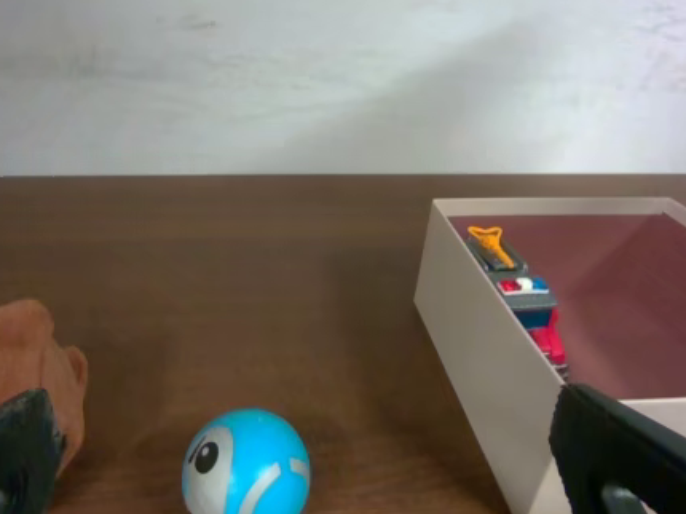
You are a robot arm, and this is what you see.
sideways and vertical correction to aim the gripper at the blue ball, in mm?
Left by 26 mm, then down by 111 mm
Is the blue ball still farther away than 50 mm along the line the tool tip is pointing? True or false?
True
